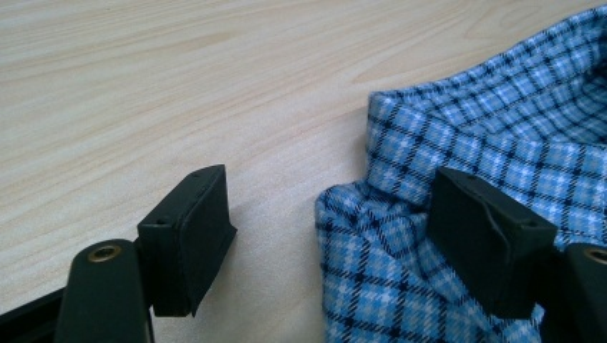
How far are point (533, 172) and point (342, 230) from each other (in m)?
0.07

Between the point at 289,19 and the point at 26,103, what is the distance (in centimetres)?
12.5

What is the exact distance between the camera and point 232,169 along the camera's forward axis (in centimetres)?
11.6

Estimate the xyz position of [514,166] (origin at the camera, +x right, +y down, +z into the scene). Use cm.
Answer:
(7.1, -0.2, 10.4)

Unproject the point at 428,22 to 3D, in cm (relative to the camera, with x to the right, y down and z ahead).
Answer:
(6.9, -8.3, 17.0)

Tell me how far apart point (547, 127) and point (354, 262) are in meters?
0.11

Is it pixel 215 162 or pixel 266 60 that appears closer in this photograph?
pixel 215 162

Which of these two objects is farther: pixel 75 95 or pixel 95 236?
pixel 75 95

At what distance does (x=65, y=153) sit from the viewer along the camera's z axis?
4.54 inches

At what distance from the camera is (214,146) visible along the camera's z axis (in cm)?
12.1

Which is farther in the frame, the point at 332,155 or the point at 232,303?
the point at 332,155

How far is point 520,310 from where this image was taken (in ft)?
0.21

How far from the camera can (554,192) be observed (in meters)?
0.10

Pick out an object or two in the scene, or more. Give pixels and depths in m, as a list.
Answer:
- shirt (443,129): 0.102 m

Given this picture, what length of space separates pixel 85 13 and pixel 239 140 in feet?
0.38

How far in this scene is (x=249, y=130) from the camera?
0.412 ft

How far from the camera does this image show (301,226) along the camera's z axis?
10.6 centimetres

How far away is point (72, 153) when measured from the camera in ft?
0.38
